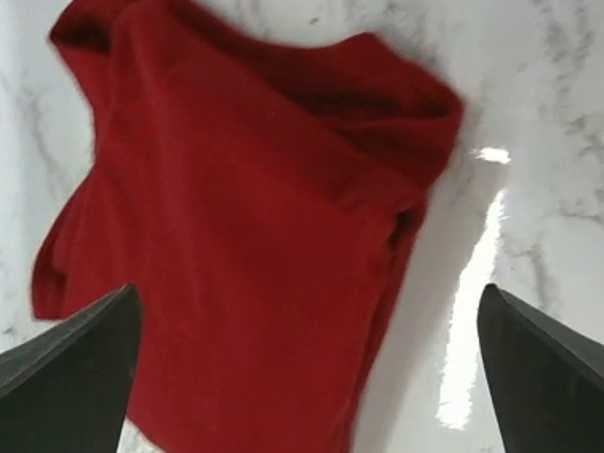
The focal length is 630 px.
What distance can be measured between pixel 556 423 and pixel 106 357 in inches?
3.30

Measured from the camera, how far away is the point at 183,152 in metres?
0.267

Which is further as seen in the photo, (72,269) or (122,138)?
(72,269)

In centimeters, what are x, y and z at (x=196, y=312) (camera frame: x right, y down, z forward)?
(-4.7, 3.9, 28.1)

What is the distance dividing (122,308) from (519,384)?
0.271 feet

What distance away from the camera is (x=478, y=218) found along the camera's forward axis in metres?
0.241

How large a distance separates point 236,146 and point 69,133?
0.187m

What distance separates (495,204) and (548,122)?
0.036 metres

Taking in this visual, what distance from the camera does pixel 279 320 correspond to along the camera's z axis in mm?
254

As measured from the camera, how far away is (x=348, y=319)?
0.237 m

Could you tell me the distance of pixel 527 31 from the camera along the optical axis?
0.713ft

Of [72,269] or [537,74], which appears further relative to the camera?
[72,269]

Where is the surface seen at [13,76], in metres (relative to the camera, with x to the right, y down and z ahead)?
(-0.191, -0.100, 0.416)

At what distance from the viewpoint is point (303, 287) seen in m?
0.243

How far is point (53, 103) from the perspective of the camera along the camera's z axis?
395mm

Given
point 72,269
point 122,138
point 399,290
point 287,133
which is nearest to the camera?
point 287,133

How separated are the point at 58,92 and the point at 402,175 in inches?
10.13

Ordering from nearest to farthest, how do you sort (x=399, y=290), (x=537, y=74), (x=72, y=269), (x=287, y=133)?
(x=537, y=74) → (x=287, y=133) → (x=399, y=290) → (x=72, y=269)

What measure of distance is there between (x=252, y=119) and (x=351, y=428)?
0.483 ft

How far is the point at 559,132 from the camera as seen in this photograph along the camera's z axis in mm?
217

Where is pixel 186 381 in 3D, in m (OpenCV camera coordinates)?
(-0.055, 0.074, 0.300)

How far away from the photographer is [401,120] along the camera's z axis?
0.775 feet

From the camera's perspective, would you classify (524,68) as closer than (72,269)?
Yes
